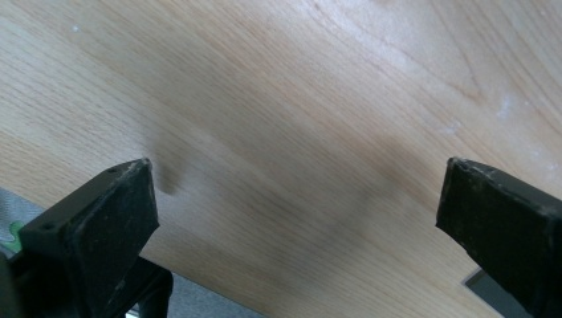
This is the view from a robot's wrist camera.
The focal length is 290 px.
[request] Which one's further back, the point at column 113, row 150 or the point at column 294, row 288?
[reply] the point at column 294, row 288
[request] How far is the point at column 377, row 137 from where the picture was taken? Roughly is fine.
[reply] approximately 103 mm
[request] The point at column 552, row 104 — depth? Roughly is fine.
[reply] approximately 104 mm
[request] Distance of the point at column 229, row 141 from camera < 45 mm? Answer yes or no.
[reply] no
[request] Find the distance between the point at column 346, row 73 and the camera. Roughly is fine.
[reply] approximately 96 mm
